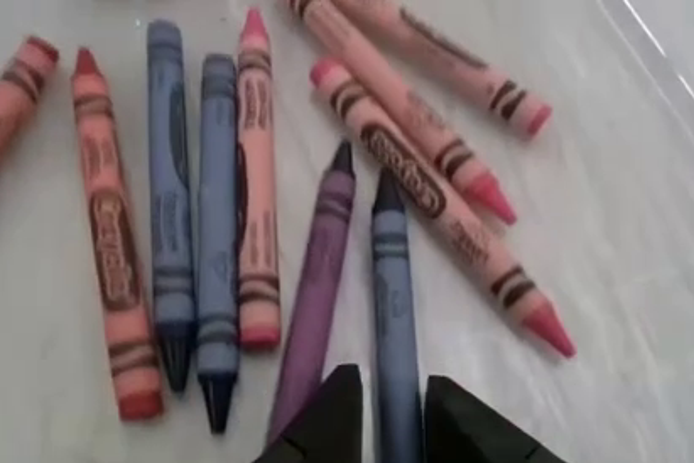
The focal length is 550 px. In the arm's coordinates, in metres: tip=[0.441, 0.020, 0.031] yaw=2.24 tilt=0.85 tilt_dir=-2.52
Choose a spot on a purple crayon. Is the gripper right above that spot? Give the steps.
Purple crayon: pixel (313, 289)
Going straight down, the gripper lands at: (390, 399)
Gap right in the picture ≈ -0.015 m
Gap up in the picture ≈ 0.022 m
Picture right, in the arm's axes = (cos(yaw), sin(yaw)) = (cos(2.24), sin(2.24)) = (-0.620, 0.784)
Picture up, in the arm's axes = (-sin(yaw), cos(yaw)) = (-0.784, -0.620)
Move = gap right × picture right + gap up × picture up = -0.015 × (-0.620, 0.784) + 0.022 × (-0.784, -0.620) = (-0.008, -0.025) m
Target = tip + move = (0.441, 0.020) + (-0.008, -0.025) = (0.433, -0.005) m
Distance to move = √((-0.008)² + (-0.025)²) = 0.026 m
Lined up (within 0.02 m)? 0.026 ≥ 0.02, so no
